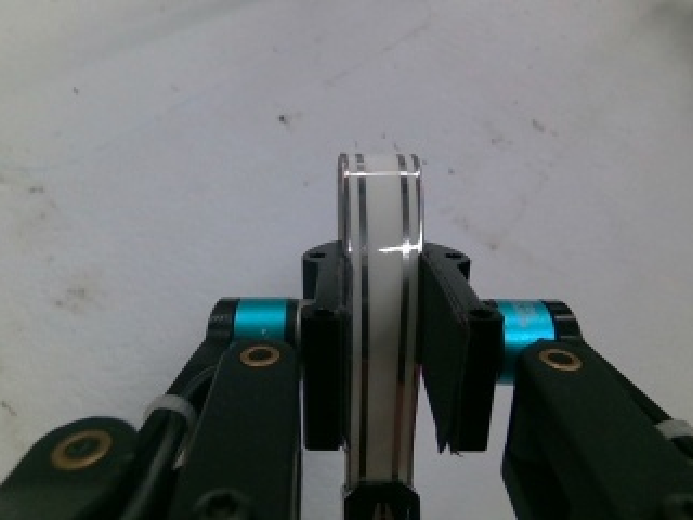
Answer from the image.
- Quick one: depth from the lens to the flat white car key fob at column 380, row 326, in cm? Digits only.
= 9.1
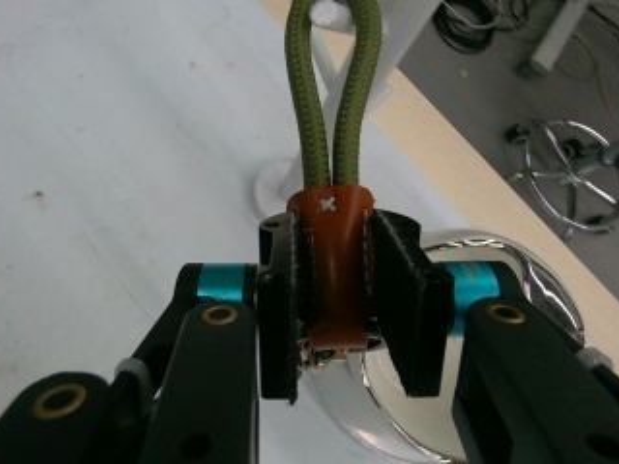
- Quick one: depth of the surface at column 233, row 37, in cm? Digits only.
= 36.0
